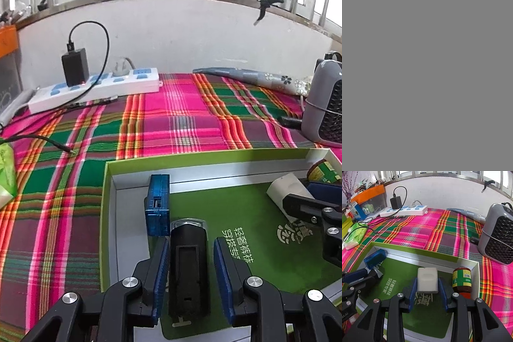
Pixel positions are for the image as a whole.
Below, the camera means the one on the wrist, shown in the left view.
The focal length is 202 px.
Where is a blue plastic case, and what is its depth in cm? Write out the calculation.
Location: (158, 204)
Endpoints: (144, 206), (169, 205)
Size in the image = sqrt((169 - 144)^2 + (206 - 205)^2) = 25 px
True size: about 1.6 cm
Distance from the camera = focal length * true size / size in the image = 202 * 1.6 / 25 = 12.9 cm
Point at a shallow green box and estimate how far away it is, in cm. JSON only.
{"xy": [206, 161], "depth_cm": 17.2}
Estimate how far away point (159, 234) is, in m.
0.13
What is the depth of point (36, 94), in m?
0.28
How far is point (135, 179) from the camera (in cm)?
17.1
